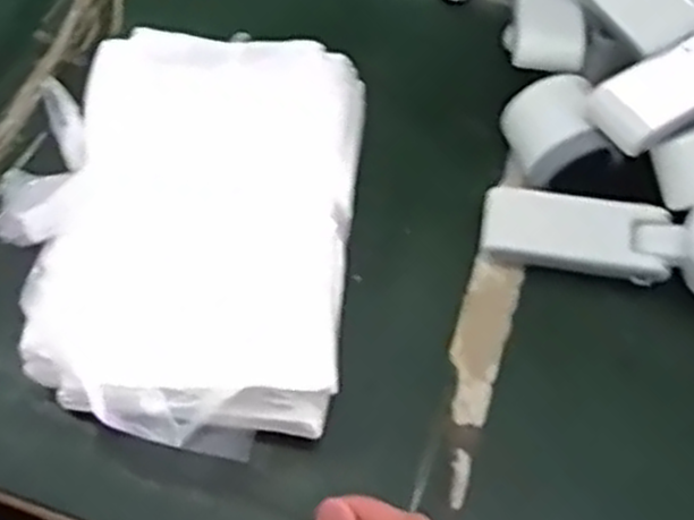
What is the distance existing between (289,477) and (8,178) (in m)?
0.24

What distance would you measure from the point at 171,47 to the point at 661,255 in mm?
308

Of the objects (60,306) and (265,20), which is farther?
(265,20)

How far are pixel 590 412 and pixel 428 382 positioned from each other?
0.21m

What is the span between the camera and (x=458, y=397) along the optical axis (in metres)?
0.48

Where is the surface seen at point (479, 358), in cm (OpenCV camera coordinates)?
(7.3, 5.3, 49.1)

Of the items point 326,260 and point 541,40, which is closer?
point 326,260

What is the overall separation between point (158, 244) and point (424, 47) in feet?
0.83

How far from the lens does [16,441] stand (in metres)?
0.49

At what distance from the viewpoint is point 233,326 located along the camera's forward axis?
44.6 centimetres

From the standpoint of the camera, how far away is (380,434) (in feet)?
1.53

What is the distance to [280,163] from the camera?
1.591 ft

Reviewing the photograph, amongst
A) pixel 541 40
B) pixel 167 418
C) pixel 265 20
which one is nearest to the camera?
pixel 167 418

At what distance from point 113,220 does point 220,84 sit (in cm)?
9.8

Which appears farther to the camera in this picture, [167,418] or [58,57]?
[58,57]

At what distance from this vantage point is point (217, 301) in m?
0.45

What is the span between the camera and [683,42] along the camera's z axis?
51.1cm

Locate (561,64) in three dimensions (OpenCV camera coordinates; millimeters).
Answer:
(128, -117, 519)

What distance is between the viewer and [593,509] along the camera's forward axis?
63.3 cm

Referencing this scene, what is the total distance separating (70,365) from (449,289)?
214 millimetres

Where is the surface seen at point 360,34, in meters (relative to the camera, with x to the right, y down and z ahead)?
(0.009, -0.158, 0.604)

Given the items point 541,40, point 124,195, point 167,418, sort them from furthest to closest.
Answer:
point 541,40, point 124,195, point 167,418

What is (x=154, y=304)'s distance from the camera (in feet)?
1.48
